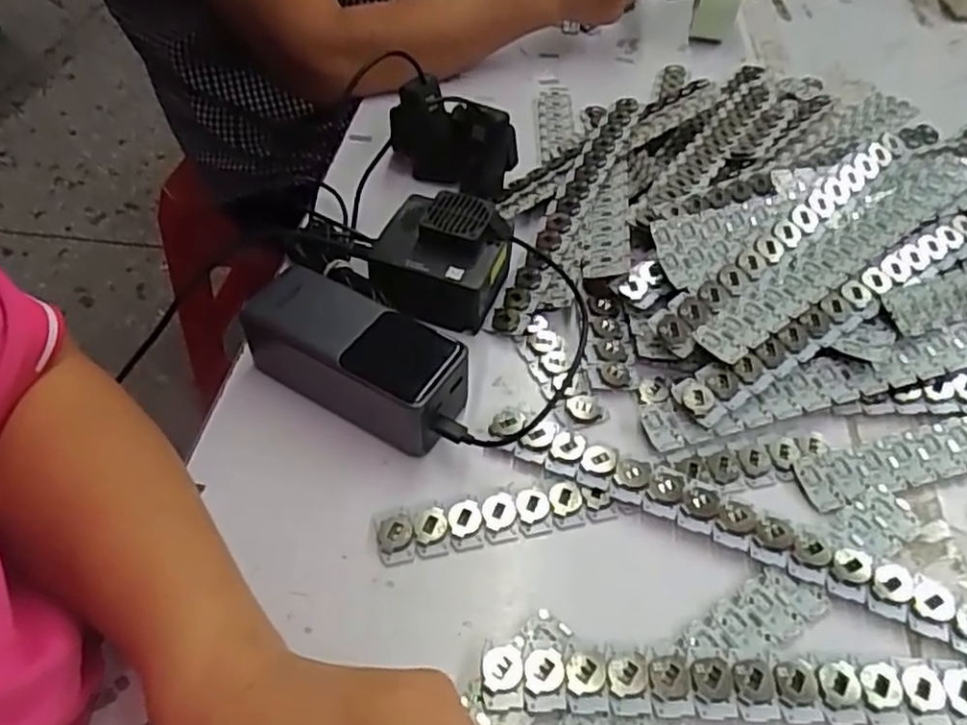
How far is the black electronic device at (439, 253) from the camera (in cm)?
45.4
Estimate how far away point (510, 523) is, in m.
0.361
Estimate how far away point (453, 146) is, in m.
0.532
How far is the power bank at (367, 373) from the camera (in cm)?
40.6
